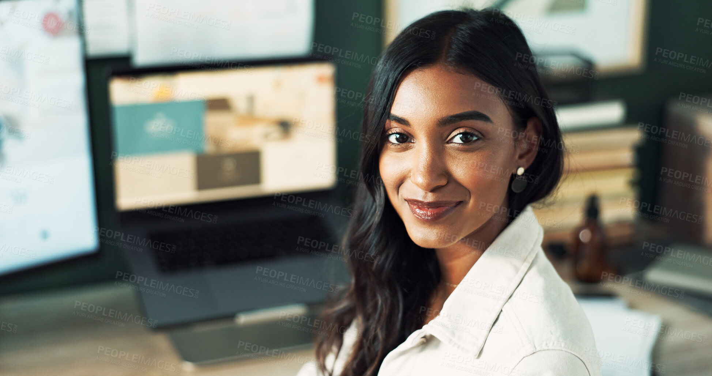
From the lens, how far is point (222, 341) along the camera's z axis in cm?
114

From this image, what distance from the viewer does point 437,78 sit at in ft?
2.48

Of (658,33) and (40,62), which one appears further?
(658,33)

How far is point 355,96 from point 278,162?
0.26 m

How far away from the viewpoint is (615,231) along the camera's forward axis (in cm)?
148

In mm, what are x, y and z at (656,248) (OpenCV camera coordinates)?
(640, 129, 1438)

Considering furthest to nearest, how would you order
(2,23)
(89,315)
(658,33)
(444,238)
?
(658,33)
(89,315)
(2,23)
(444,238)

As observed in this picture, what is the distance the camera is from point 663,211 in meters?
1.80

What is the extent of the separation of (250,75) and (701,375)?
0.94 metres

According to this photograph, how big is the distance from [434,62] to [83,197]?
2.34ft

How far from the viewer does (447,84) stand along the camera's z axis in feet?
2.46

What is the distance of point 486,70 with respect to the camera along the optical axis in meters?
0.75

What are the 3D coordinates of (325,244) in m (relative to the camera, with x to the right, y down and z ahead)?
(-0.06, 0.11, 1.33)

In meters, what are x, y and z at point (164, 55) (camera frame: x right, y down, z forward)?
(-0.38, -0.26, 1.34)

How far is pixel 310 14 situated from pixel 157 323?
27.5 inches

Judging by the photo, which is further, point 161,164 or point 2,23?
point 161,164

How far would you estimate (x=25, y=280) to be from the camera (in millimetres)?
1343

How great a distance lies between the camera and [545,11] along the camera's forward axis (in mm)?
1597

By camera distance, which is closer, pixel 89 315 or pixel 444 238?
pixel 444 238

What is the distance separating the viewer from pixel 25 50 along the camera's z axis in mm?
1065

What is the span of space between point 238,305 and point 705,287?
0.85 m

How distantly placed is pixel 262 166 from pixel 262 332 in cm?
36

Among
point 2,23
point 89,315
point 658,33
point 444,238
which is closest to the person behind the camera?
point 444,238
